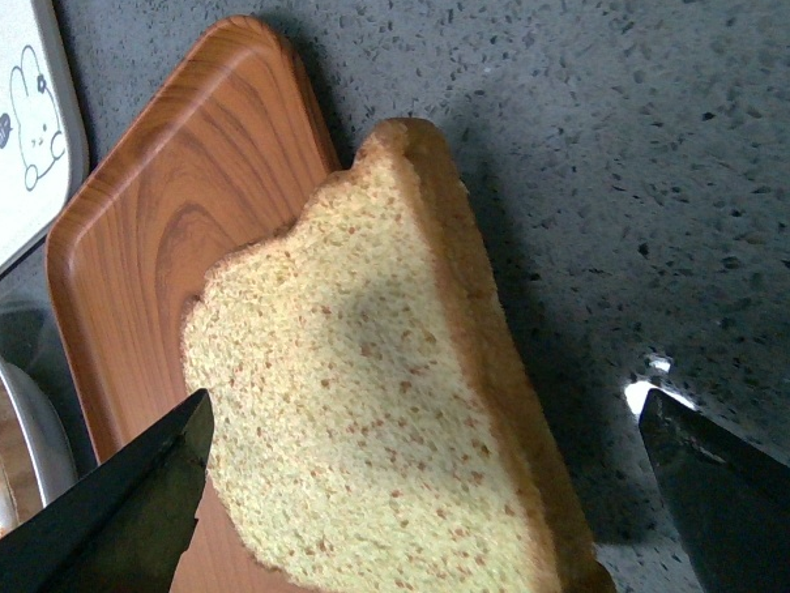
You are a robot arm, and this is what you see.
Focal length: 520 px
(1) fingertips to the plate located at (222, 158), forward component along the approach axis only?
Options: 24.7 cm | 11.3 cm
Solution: 11.3 cm
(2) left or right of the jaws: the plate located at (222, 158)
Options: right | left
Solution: left
